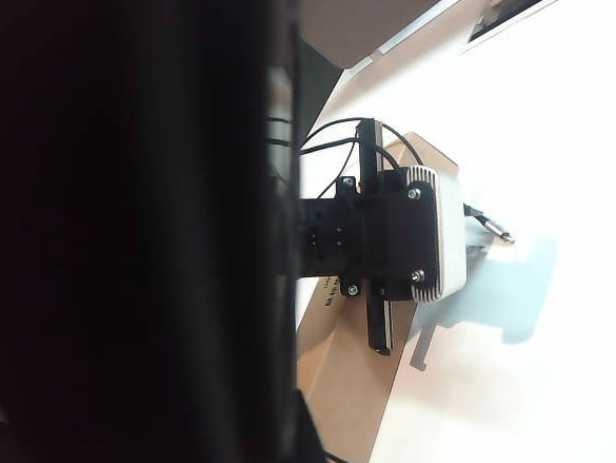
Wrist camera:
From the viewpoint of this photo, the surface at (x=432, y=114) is 23.7 in away.
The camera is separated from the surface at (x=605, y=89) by 14.4 in.
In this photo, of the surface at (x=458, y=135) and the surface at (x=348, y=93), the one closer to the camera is the surface at (x=458, y=135).
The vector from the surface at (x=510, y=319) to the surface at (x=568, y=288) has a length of 1.7 in.
